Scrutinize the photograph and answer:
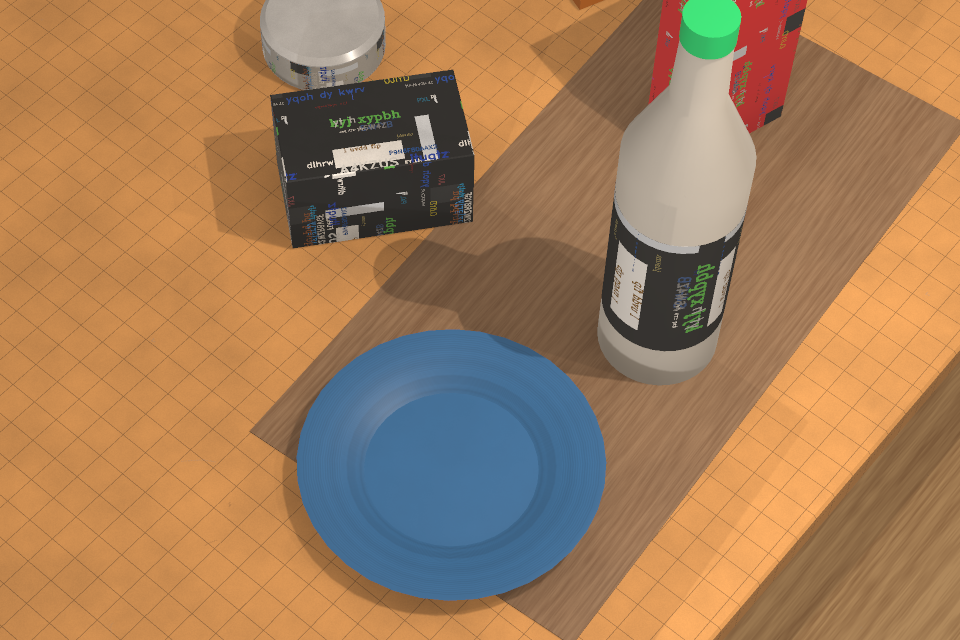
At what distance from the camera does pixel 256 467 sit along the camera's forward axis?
1240mm

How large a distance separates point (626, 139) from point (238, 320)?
11.84 inches

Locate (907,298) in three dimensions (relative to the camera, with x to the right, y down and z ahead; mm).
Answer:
(275, -14, 1317)

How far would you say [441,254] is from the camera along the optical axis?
52.26 inches

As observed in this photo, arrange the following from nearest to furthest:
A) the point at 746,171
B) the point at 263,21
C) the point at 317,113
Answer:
the point at 746,171 → the point at 317,113 → the point at 263,21

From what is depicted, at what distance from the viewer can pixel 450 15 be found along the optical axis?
144.0 centimetres

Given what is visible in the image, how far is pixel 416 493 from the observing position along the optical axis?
122.7 centimetres

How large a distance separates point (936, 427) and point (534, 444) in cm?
86.8

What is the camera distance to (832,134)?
1388 millimetres

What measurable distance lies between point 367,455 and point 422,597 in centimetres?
10.5

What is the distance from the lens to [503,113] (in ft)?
4.57

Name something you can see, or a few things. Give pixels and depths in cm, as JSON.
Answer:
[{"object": "box", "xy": [373, 158], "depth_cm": 127.8}, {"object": "can", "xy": [322, 40], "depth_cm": 137.9}]

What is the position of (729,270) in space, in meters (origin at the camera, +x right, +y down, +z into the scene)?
(0.146, -0.029, 1.201)

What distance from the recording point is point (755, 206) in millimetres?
1354

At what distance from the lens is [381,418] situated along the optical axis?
4.114 feet

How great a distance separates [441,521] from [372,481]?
4.9 cm

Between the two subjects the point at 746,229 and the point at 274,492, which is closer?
the point at 274,492

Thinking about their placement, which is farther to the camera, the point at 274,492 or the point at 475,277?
the point at 475,277
